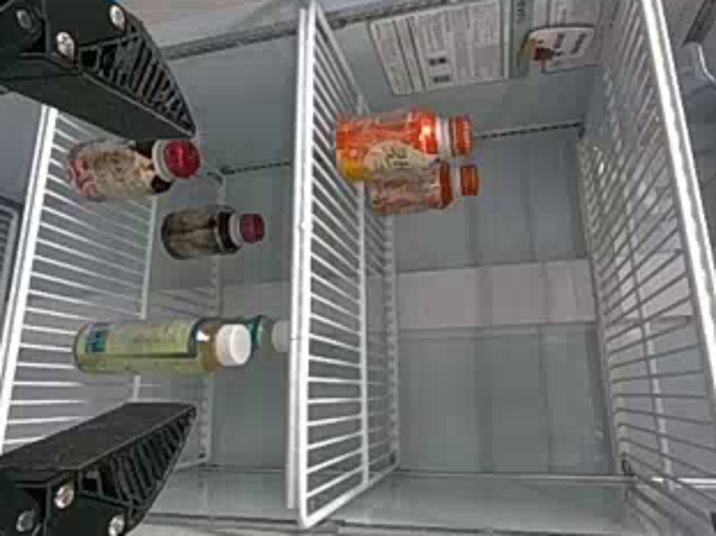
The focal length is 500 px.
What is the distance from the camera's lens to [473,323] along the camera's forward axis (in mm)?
687

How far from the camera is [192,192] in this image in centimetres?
79.2

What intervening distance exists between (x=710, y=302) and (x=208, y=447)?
0.671m

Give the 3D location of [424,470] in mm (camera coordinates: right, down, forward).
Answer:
(88, 265, 650)

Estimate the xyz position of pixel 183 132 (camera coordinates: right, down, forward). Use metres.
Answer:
(-0.055, -0.043, 0.158)

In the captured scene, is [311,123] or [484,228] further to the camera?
[484,228]

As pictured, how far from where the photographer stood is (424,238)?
0.738 metres

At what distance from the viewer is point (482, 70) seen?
1.893ft

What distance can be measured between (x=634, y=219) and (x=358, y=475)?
377 mm

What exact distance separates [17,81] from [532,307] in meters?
0.644

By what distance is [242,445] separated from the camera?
744mm

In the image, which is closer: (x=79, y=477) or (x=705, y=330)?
(x=79, y=477)

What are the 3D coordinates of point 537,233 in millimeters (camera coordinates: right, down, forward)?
(253, -49, 696)

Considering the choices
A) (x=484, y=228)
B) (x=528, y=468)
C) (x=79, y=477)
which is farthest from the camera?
(x=484, y=228)

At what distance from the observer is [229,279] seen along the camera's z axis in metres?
0.801

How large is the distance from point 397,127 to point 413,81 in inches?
6.62

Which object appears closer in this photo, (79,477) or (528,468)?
(79,477)

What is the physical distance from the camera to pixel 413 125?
0.461 metres

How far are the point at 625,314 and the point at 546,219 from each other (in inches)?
8.39

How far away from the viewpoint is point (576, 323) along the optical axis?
65.1 centimetres

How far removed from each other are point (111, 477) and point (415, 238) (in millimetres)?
644

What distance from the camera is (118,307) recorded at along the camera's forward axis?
2.019 feet

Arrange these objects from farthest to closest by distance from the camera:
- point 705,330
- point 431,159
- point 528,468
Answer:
point 528,468
point 431,159
point 705,330
